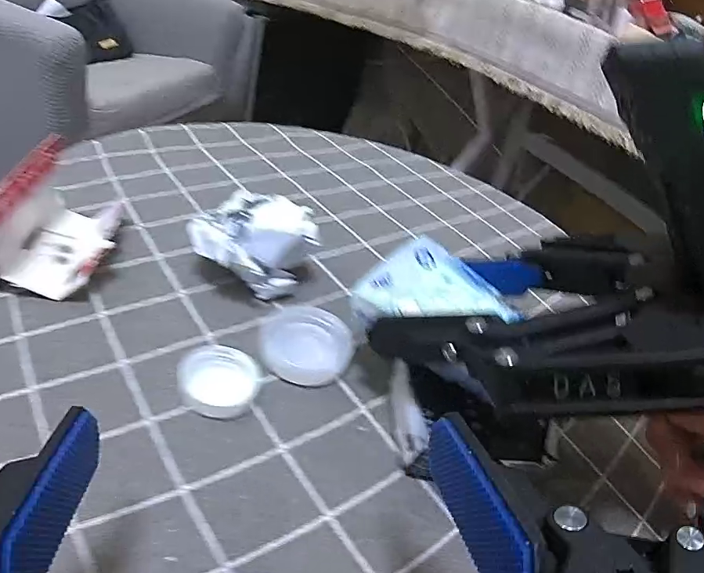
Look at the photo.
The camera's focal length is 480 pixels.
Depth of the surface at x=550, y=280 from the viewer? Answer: approximately 20.9 cm
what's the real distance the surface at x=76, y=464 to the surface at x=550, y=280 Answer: approximately 19.8 cm
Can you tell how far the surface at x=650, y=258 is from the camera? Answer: approximately 17.3 cm
